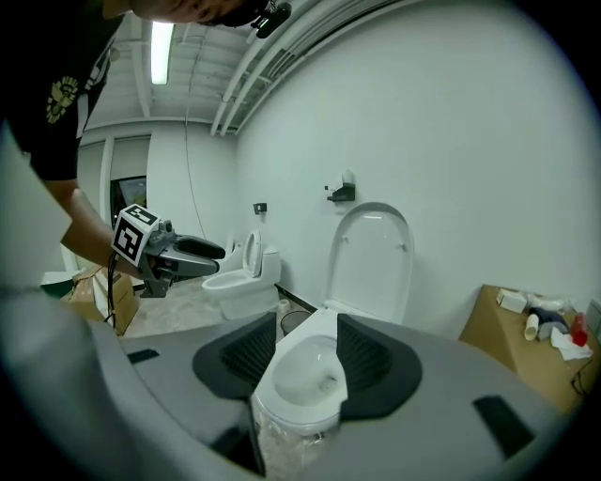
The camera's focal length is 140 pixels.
depth gap the spot at pixel 383,172 vs the bowl seen at 306,374 (millimetres): 126
distance from camera to the spot at pixel 215,167 (millimetres): 2178
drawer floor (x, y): No drawer floor in view.
the spot at pixel 172,260 vs the spot at pixel 226,212 closest: spot at pixel 172,260
